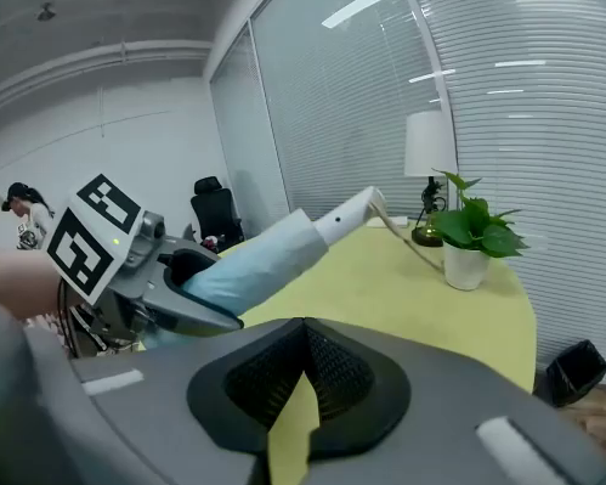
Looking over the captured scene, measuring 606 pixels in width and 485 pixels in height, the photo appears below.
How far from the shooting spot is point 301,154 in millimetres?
1084

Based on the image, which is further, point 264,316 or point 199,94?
point 199,94

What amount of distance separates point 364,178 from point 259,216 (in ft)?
4.100

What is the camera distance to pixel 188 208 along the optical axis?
2011mm

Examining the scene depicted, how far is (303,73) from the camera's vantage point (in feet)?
2.626

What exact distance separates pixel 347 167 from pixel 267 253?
0.880 meters

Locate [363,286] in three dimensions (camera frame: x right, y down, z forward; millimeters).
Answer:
(134, 99, 396)

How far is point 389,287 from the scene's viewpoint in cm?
37.2

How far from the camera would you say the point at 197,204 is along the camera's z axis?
2012 millimetres

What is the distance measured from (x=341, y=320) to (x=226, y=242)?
6.109 feet

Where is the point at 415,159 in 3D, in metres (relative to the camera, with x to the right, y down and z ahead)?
(0.305, -0.216, 0.415)

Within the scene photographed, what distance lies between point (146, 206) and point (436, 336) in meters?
2.562

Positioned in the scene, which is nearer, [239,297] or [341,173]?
[239,297]

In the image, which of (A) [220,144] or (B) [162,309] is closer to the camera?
(B) [162,309]

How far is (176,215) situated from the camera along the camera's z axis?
1950mm

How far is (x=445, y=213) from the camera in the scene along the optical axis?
0.269 meters

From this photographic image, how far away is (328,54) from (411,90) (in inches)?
19.12

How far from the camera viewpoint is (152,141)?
61.78 inches

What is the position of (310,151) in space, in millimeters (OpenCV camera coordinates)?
(43, -547, 1020)

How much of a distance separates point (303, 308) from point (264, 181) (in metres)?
1.364

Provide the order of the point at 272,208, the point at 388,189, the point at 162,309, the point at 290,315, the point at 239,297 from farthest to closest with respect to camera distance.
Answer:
the point at 272,208
the point at 388,189
the point at 290,315
the point at 239,297
the point at 162,309

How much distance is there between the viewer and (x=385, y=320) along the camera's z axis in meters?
0.296

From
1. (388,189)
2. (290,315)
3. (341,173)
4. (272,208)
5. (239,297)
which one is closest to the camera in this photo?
(239,297)
